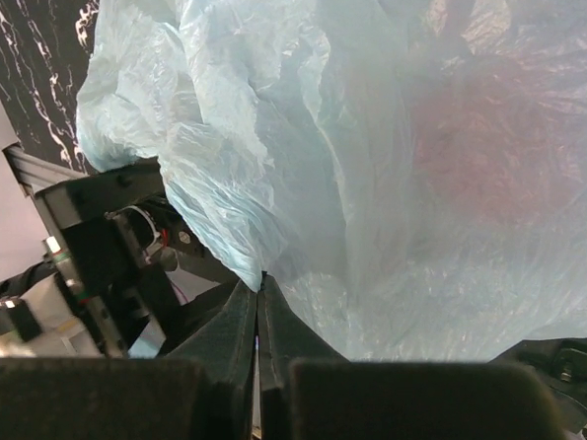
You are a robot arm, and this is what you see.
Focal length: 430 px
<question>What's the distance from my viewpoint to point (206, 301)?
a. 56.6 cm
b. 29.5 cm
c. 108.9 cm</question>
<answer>b. 29.5 cm</answer>
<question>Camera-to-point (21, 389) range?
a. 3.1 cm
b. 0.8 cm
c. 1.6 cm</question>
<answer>a. 3.1 cm</answer>
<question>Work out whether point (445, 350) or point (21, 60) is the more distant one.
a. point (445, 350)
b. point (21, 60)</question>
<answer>b. point (21, 60)</answer>
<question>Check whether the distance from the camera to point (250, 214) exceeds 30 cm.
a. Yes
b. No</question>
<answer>b. No</answer>
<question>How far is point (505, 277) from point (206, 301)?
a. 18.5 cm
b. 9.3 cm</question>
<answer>a. 18.5 cm</answer>
